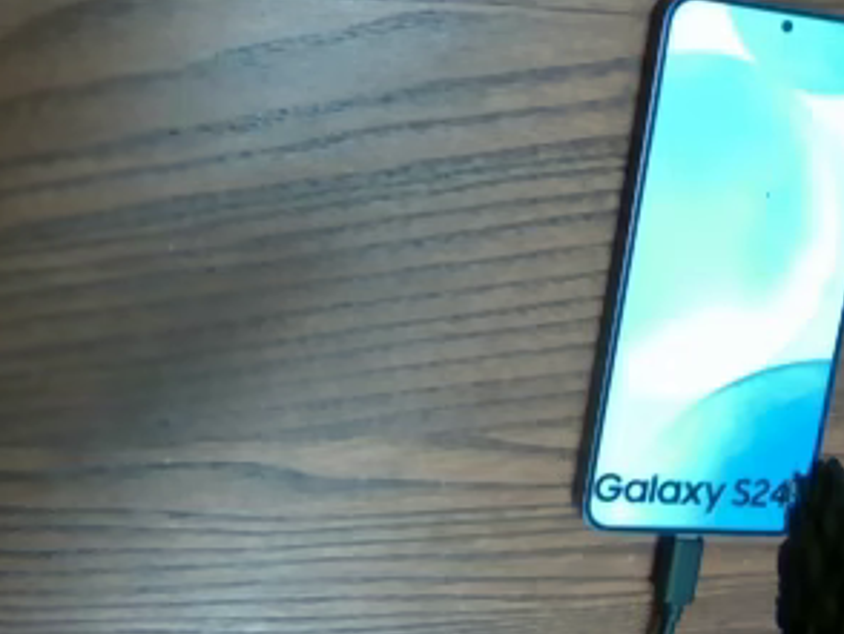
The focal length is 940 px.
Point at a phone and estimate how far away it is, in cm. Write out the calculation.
Location: (765, 96)
Opposite edges: (690, 531), (781, 8)
Span in the image = √((781 − 690)² + (531 − 8)²) = 531 px
Real span ≈ 15.7 cm
Distance = focal length × real span ÷ span in the image = 940 × 15.7 ÷ 531 = 27.8 cm
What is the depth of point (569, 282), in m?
0.270
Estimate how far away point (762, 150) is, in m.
0.267
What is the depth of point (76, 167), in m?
0.239
